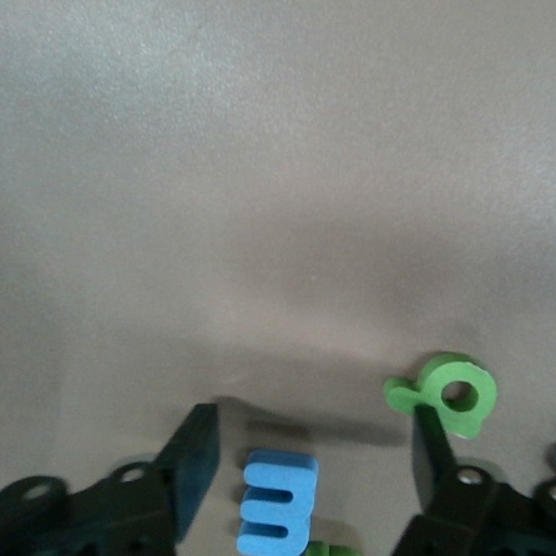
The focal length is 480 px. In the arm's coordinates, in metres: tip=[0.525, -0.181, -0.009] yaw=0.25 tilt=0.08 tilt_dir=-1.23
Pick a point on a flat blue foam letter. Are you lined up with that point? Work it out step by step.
Flat blue foam letter: at (276, 508)
Going straight down, the gripper lands at: (313, 444)
Error right in the picture ≈ -0.013 m
Error up in the picture ≈ -0.018 m
Picture right, in the arm's axes = (cos(yaw), sin(yaw)) = (cos(0.25), sin(0.25)) = (0.969, 0.247)
Picture up, in the arm's axes = (-sin(yaw), cos(yaw)) = (-0.247, 0.969)
Move = error right · picture right + error up · picture up = -0.013 · (0.969, 0.247) + (-0.018) · (-0.247, 0.969) = (-0.008, -0.021) m
Goal = tip + move = (0.525, -0.181) + (-0.008, -0.021) = (0.517, -0.202) m
Length of the move = √((-0.008)² + (-0.021)²) = 0.022 m
Lined up (within 0.02 m)? 0.022 ≥ 0.02, so no
